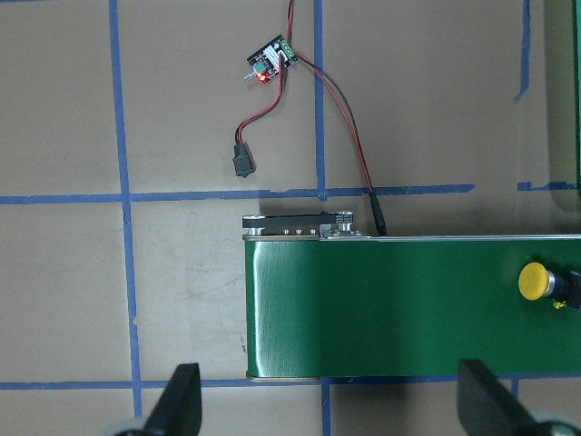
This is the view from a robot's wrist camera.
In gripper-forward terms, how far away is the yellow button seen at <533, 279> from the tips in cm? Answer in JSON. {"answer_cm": 27.5}
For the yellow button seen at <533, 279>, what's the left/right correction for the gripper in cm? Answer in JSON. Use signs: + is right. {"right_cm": 23.4}
